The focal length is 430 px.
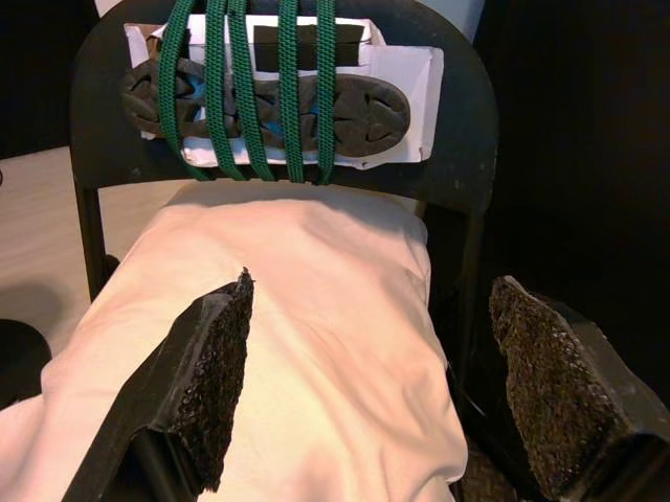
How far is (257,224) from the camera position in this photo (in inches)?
15.77

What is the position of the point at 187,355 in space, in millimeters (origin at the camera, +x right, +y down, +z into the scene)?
(-26, 19, 75)

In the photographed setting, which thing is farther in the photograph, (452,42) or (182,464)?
(452,42)

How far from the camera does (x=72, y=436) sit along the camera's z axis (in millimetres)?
270

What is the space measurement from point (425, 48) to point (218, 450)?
354mm

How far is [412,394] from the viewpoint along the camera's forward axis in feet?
1.070

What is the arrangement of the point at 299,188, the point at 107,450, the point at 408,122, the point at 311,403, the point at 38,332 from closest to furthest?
the point at 107,450 → the point at 311,403 → the point at 408,122 → the point at 299,188 → the point at 38,332

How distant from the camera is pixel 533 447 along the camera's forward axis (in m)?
0.086

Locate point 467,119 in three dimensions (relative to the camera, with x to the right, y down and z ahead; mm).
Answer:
(121, -116, 385)

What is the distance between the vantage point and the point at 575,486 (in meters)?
0.073

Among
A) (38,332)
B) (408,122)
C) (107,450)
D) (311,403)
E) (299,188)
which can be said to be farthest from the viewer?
(38,332)

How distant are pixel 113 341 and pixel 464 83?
1.175 feet

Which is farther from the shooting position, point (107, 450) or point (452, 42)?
point (452, 42)

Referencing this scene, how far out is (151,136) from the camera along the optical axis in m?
0.400

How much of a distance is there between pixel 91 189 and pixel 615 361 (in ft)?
1.552

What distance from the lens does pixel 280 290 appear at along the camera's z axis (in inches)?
13.26

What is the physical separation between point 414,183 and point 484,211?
0.248 ft

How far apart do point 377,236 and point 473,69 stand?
182 mm

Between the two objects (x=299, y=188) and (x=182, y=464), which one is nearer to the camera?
(x=182, y=464)

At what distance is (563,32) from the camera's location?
0.413m

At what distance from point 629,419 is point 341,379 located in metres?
0.245

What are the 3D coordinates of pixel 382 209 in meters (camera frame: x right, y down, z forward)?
(0.054, -0.042, 0.481)

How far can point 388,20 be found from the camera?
36.2cm
